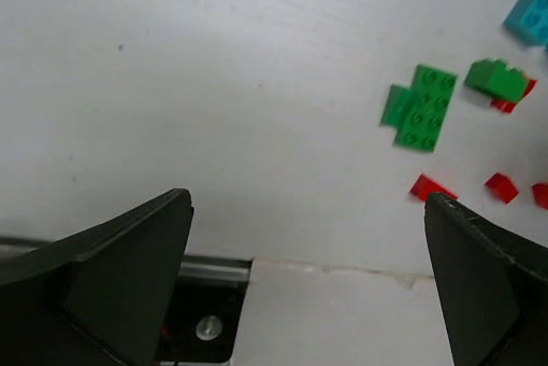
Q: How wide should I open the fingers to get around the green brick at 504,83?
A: 0.027 meters
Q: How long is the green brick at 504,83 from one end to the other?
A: 0.043 meters
